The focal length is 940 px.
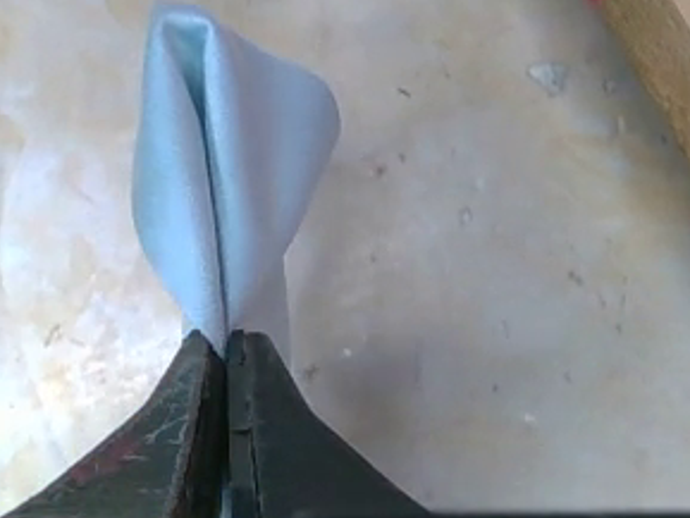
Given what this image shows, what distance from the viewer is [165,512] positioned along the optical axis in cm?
7.9

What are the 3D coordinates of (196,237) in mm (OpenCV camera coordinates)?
(-23, -3, 144)

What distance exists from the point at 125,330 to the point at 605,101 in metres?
0.126

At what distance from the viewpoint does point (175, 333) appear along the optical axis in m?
0.221

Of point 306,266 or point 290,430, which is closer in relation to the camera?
point 290,430

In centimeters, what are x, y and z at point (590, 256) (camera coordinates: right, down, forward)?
(5.6, -0.1, 22.1)

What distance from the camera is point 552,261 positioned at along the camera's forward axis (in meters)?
0.221

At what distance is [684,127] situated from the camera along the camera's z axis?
0.173 m

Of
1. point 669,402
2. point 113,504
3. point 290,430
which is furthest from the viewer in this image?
point 669,402

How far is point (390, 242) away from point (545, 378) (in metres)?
0.047

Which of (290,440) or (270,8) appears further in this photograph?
(270,8)

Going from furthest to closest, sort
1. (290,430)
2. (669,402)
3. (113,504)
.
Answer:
(669,402) → (290,430) → (113,504)

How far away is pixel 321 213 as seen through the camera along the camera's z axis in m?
0.223

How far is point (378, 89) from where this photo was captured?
226 mm

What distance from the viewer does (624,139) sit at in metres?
0.223

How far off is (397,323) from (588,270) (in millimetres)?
45

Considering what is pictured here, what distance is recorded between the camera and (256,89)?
0.160 metres

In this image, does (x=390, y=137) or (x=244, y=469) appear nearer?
(x=244, y=469)

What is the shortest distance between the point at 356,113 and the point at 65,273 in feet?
0.264

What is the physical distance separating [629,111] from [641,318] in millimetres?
48

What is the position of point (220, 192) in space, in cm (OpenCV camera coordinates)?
(-2.0, -1.1, 14.9)

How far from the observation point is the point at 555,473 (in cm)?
21.6
